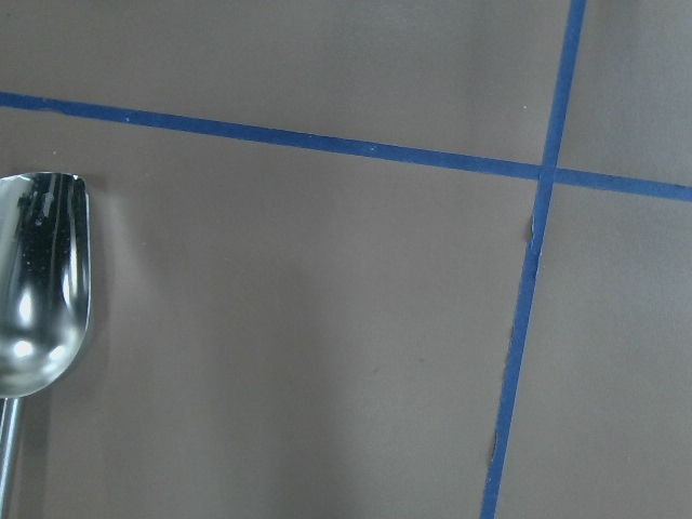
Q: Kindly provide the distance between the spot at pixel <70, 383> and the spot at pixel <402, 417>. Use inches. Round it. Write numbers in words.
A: nine inches
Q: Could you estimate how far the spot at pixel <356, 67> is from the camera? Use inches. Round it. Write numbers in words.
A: thirteen inches
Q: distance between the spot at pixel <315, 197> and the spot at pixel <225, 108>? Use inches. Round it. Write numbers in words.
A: three inches
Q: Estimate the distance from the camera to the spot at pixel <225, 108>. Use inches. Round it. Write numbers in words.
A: thirteen inches
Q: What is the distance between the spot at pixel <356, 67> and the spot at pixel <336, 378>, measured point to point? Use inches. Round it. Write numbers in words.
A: eight inches
